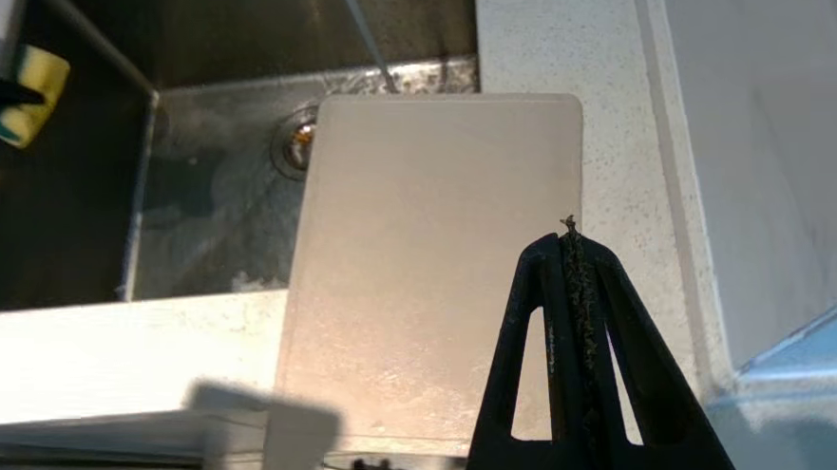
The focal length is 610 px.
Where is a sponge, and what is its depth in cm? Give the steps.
Pixel: (44, 68)
Edge pixels: (13, 145), (48, 53)
Span in pixels = √((48 − 13)² + (145 − 53)²) = 98 px
Physical span ≈ 11.2 cm
Distance from the camera = focal length × physical span ÷ span in pixels = 610 × 11.2 ÷ 98 = 69.7 cm
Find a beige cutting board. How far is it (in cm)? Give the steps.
Pixel: (445, 173)
Edge pixels: (407, 438), (456, 95)
Span in pixels = √((456 − 407)² + (438 − 95)²) = 346 px
Physical span ≈ 32.0 cm
Distance from the camera = focal length × physical span ÷ span in pixels = 610 × 32.0 ÷ 346 = 56.4 cm
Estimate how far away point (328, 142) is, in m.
0.59
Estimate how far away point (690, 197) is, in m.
0.49
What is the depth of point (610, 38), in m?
0.60
